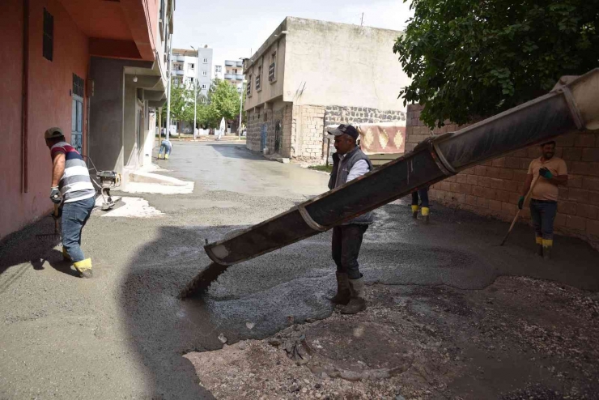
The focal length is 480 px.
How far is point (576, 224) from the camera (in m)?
7.488
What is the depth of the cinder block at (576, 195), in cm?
745.7
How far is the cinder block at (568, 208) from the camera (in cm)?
762.9
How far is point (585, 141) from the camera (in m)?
7.387
